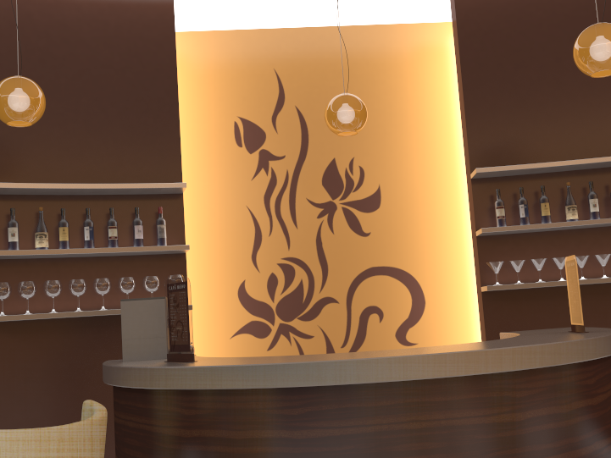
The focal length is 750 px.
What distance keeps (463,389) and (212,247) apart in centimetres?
355

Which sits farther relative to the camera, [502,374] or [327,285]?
[327,285]

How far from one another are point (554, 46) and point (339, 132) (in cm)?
199

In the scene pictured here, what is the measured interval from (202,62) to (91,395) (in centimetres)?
297

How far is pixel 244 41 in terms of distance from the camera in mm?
6551

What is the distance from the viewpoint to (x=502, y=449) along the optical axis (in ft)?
10.3

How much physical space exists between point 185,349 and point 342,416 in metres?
0.97

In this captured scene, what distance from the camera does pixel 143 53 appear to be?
18.5ft

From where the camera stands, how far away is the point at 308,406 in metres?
3.09

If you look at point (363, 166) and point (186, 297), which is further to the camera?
point (363, 166)

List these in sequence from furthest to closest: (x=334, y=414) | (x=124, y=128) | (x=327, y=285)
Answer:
(x=327, y=285)
(x=124, y=128)
(x=334, y=414)

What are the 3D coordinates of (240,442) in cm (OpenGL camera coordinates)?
(-28, -90, -317)

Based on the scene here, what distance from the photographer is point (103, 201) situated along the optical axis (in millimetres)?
5395

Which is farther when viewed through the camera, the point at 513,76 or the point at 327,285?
the point at 327,285

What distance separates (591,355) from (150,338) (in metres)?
2.25

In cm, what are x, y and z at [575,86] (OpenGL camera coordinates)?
(207, 109, -577)

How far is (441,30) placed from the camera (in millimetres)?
6704

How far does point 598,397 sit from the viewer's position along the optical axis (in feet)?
11.6

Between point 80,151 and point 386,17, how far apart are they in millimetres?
3007

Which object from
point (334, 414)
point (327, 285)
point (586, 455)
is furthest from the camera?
point (327, 285)

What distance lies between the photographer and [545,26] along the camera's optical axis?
230 inches

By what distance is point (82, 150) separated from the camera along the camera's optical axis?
5.39 m

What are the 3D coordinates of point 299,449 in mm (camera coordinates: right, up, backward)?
(-25, -905, -3087)
